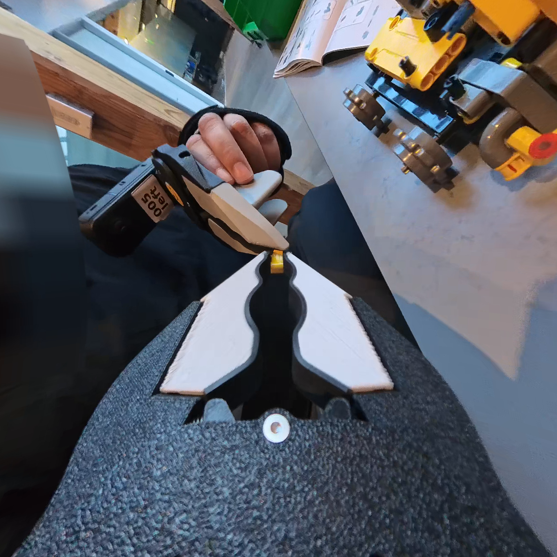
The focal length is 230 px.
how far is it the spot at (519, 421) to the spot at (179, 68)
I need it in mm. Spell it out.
six thousand two hundred fifty-five millimetres
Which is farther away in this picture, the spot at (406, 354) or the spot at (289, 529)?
the spot at (406, 354)
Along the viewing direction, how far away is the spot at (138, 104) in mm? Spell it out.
seven hundred forty-six millimetres
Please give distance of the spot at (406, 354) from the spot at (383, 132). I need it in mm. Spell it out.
one hundred eighty-four millimetres
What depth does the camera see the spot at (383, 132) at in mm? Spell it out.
one hundred eighty-five millimetres
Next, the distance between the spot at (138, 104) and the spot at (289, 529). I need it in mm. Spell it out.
one thousand twenty-eight millimetres
